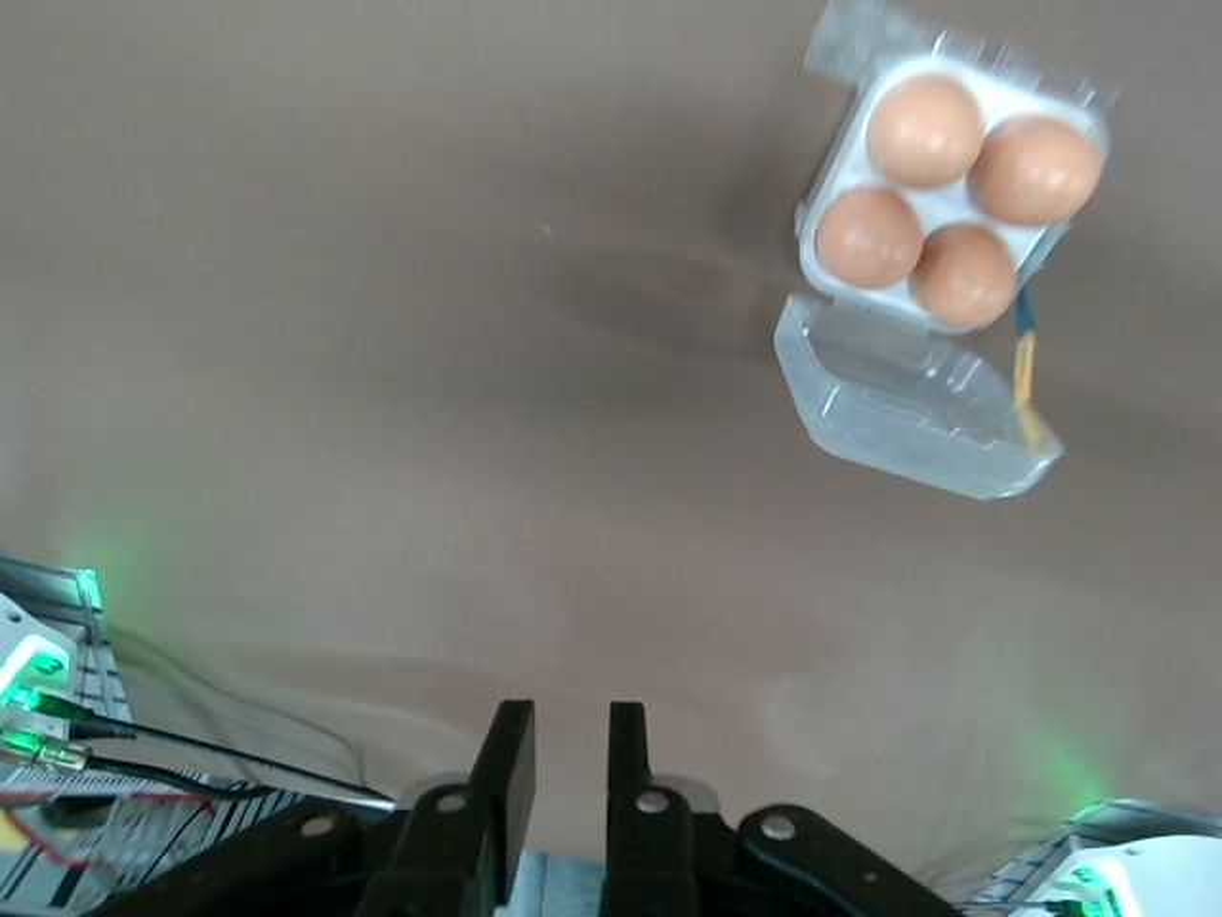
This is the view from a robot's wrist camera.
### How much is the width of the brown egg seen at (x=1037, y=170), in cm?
4

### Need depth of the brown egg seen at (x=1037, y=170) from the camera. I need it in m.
0.27

